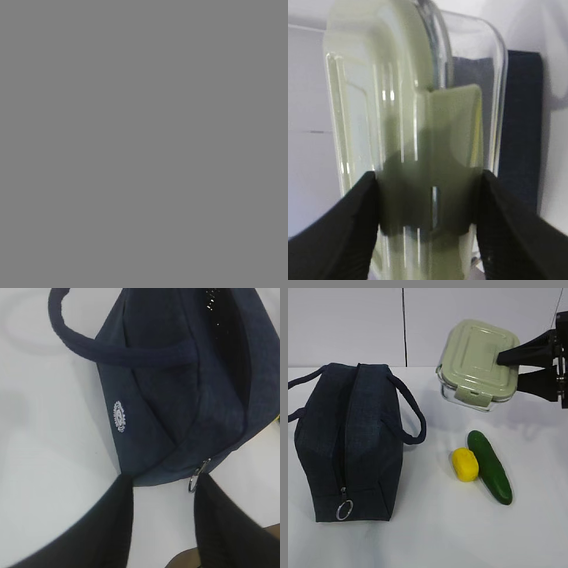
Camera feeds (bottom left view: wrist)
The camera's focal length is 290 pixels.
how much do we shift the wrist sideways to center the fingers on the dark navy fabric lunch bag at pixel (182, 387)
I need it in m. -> It comes to 0.015 m to the right.
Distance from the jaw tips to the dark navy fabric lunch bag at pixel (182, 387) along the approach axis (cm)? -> Roughly 11.1 cm ahead of the tips.
